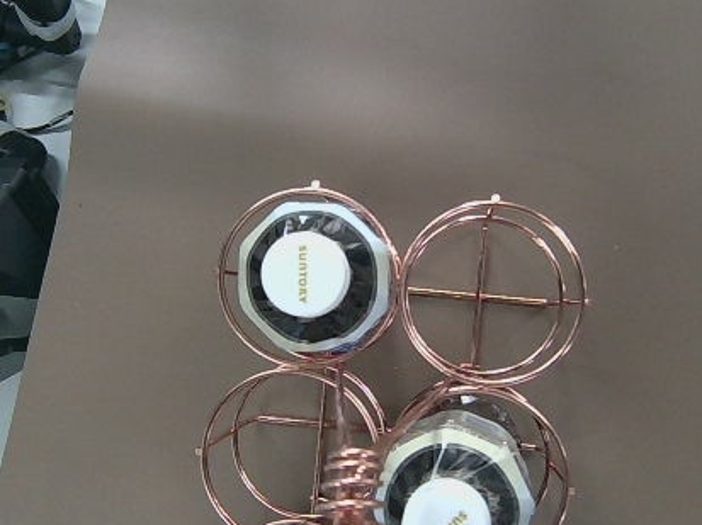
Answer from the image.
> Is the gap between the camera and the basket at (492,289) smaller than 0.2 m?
no
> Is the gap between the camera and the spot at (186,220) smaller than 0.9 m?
yes
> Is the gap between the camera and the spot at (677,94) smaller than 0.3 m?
no
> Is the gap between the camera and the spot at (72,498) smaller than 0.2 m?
no
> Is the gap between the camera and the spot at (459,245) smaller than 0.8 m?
yes
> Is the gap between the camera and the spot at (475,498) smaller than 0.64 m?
yes
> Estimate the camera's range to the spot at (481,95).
0.49 m
